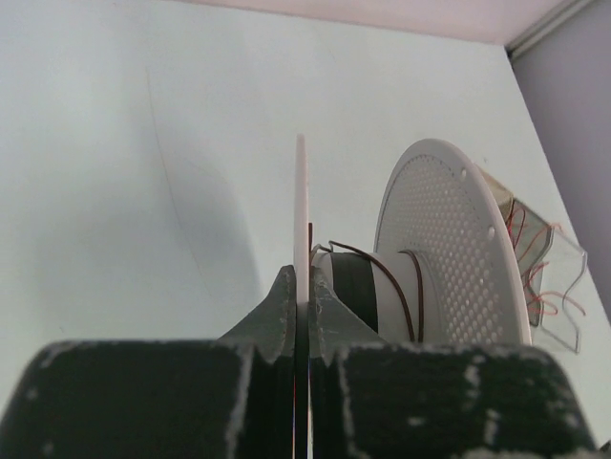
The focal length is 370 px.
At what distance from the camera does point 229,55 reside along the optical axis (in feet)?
1.512

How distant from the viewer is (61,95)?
0.364 metres

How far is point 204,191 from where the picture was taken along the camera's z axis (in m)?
0.401

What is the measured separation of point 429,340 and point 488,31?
742mm

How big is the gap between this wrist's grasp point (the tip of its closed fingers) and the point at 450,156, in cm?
8.3

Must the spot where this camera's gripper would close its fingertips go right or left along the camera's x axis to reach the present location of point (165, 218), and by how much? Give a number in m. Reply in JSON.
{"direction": "left", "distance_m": 0.143}

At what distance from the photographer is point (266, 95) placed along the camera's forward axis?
1.539ft

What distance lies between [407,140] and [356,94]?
10.0 centimetres

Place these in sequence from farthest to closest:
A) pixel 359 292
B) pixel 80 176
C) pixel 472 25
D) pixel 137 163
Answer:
1. pixel 472 25
2. pixel 137 163
3. pixel 80 176
4. pixel 359 292

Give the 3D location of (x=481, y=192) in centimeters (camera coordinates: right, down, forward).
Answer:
(6.6, -1.5, 14.2)

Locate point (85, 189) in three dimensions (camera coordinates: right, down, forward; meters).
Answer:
(-0.212, -0.040, 0.351)

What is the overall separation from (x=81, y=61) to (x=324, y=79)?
11.47 inches

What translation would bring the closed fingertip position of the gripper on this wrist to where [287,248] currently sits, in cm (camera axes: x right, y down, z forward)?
(-2.2, 0.0, 27.5)

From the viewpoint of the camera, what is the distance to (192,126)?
0.415m

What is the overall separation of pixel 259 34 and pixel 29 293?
397 millimetres

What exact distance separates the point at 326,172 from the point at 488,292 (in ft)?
1.183

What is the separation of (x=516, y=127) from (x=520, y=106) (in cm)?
5.7

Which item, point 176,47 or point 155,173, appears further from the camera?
point 176,47

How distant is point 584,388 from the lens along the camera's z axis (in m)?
0.572

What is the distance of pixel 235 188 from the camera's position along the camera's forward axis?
416 millimetres

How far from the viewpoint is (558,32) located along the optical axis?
2.325ft

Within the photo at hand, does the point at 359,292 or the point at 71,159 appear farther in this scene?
the point at 71,159

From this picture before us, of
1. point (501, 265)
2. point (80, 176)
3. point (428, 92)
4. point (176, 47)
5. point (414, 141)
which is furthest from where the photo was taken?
point (428, 92)

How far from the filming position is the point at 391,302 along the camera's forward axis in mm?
171

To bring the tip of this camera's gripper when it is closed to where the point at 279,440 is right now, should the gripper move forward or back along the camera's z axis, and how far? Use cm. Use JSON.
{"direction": "back", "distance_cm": 8.8}

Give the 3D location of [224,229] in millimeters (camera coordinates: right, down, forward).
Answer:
(-90, -4, 399)

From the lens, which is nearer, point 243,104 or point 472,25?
point 243,104
